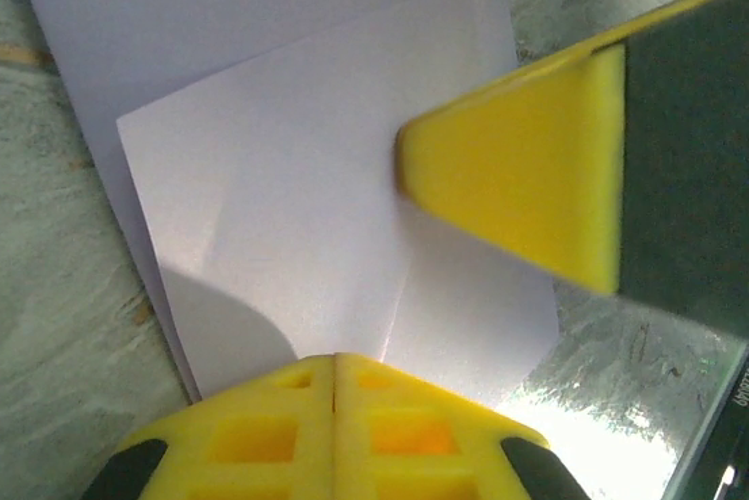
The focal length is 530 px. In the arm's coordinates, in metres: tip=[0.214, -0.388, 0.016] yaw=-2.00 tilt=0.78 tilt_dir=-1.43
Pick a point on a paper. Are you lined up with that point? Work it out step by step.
Paper: at (293, 252)
Spot straight below the gripper: (320, 380)
Offset right in the picture: about -0.006 m
Offset up in the picture: about 0.023 m
Picture right, in the arm's axes = (cos(yaw), sin(yaw)) = (cos(-2.00), sin(-2.00)) = (-0.416, -0.909)
Picture up, in the arm's axes = (-sin(yaw), cos(yaw)) = (0.909, -0.416)
Move = offset right * picture right + offset up * picture up = -0.006 * (-0.416, -0.909) + 0.023 * (0.909, -0.416) = (0.023, -0.004) m
Target = tip + move = (0.214, -0.388) + (0.023, -0.004) = (0.237, -0.392) m
Distance to move = sqrt(0.023^2 + (-0.004)^2) = 0.023 m
Lined up (within 0.02 m)? 0.023 >= 0.02, so no
